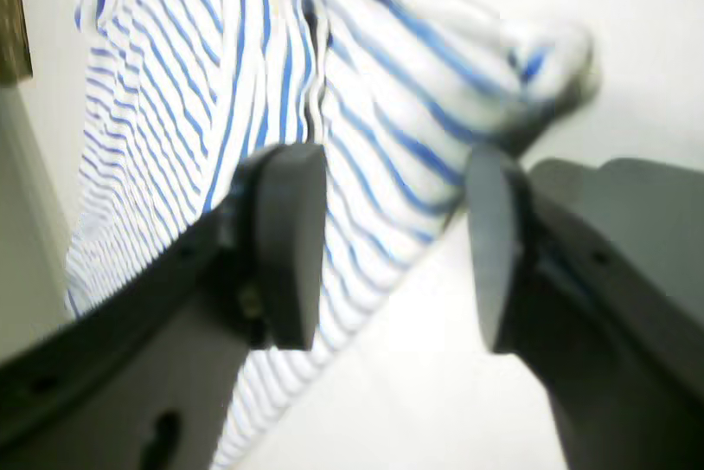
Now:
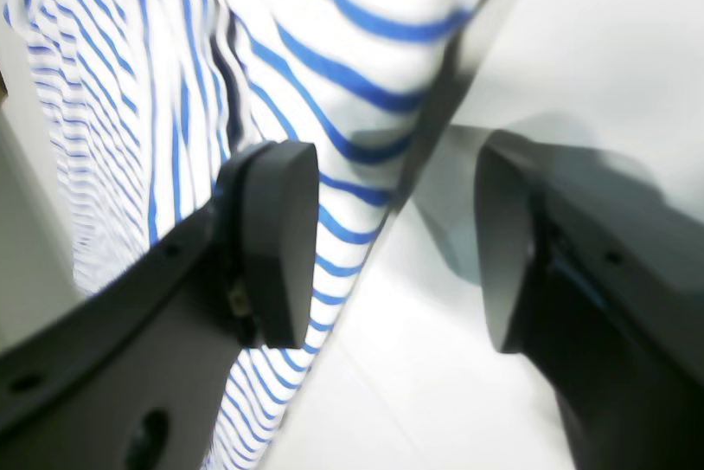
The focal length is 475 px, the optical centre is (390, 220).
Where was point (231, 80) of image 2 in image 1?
[312, 128]
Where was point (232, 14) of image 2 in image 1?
[326, 84]
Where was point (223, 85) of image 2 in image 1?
[305, 130]
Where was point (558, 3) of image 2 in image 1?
[580, 144]
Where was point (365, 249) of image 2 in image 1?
[401, 284]
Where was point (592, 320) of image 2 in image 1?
on the gripper
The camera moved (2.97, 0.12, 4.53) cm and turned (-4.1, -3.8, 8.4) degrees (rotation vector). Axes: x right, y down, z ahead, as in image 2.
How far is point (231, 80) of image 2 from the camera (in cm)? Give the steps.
In image 1: (312, 128)
Lens distortion: small
Corrected for the turn = (312, 128) rotated by (4.1, 3.8, -8.4) degrees = (328, 104)
Shift in x = 328 − 231 = 97 px
Pixels from centre = 328 − 390 = -62 px
Depth = (focal length × move right − pixels from centre × move ahead) ÷ shift = (475 × 2.97 − (-62) × 4.53) ÷ 97 = (1410.75 − (-280.86)) ÷ 97 = 1691.61 ÷ 97 = 17.4 cm
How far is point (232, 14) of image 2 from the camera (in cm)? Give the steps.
In image 1: (326, 84)
Lens distortion: small
Corrected for the turn = (326, 84) rotated by (4.1, 3.8, -8.4) degrees = (335, 57)
Shift in x = 335 − 232 = 103 px
Pixels from centre = 335 − 390 = -55 px
Depth = (focal length × move right − pixels from centre × move ahead) ÷ shift = (475 × 2.97 − (-55) × 4.53) ÷ 103 = (1410.75 − (-249.15)) ÷ 103 = 1659.9 ÷ 103 = 16.1 cm
